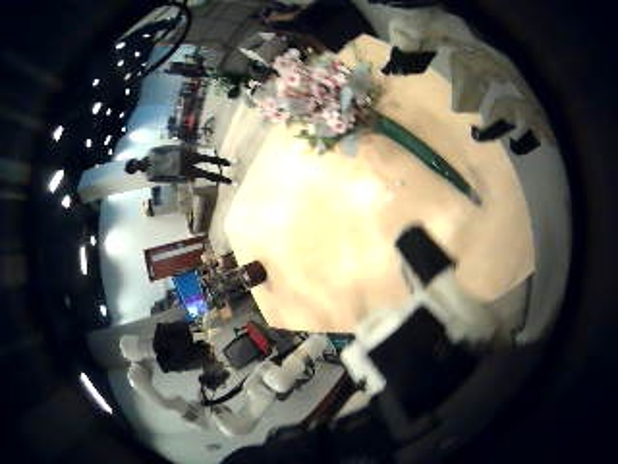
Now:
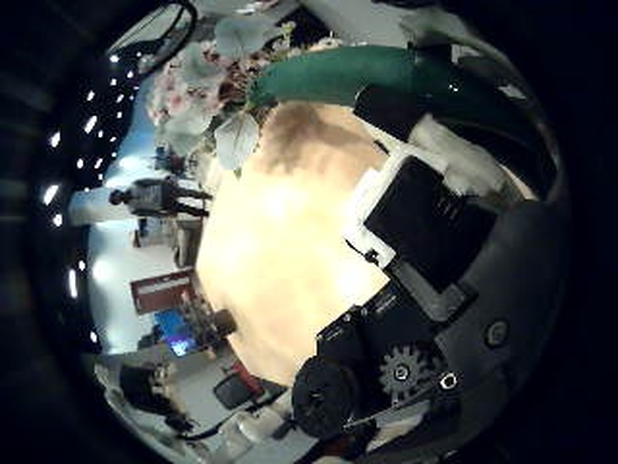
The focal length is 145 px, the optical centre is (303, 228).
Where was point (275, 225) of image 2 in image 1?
[324, 180]
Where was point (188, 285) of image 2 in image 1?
[202, 249]
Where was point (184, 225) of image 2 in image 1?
[200, 191]
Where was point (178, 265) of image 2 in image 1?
[192, 232]
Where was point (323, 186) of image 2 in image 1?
[370, 153]
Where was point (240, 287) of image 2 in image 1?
[278, 237]
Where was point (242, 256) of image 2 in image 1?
[285, 208]
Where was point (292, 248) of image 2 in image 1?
[339, 199]
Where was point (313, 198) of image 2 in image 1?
[362, 161]
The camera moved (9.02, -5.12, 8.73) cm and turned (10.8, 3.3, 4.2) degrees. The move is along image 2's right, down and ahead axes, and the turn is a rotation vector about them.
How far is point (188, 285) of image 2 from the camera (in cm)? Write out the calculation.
In image 1: (202, 249)
Lens distortion: too large to triangulate
Estimated depth ≈ 324.0 cm
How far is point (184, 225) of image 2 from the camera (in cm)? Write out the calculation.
In image 1: (200, 191)
Lens distortion: too large to triangulate
Estimated depth ≈ 236.9 cm
